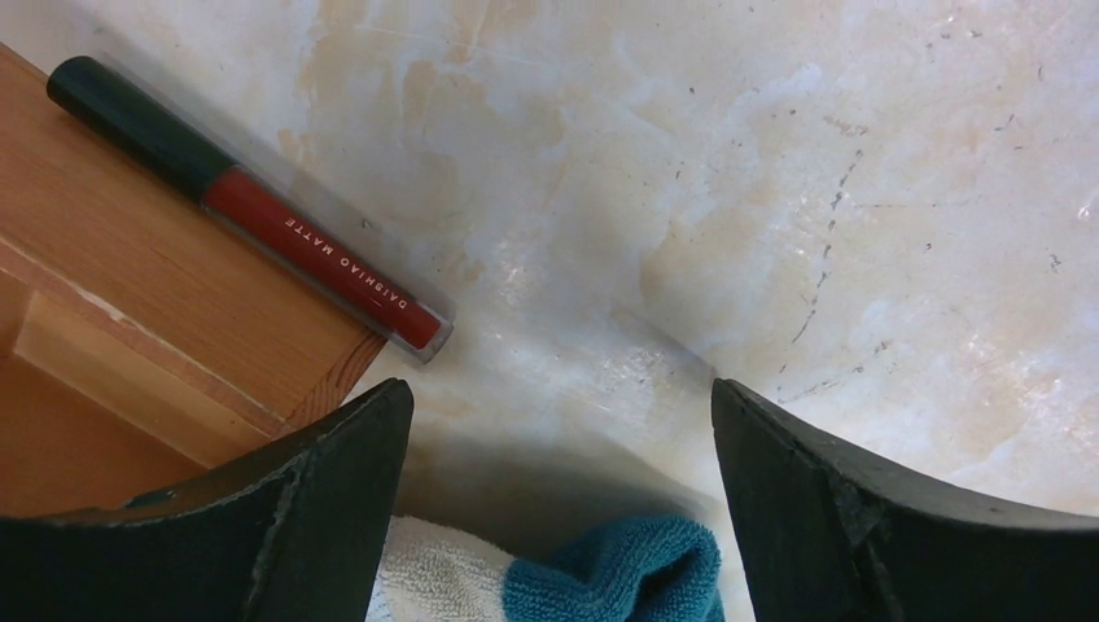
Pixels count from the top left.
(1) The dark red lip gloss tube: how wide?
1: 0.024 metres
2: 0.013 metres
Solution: 2
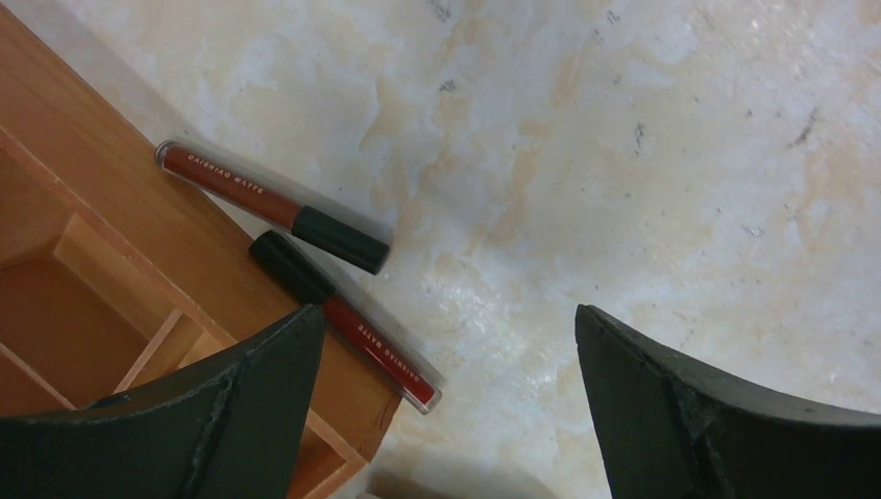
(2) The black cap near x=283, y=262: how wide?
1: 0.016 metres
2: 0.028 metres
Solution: 1
